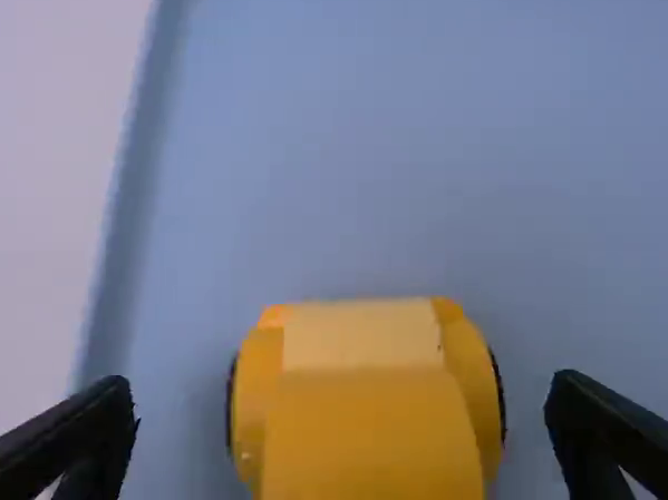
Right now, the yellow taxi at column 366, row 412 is 2cm from the gripper tips.
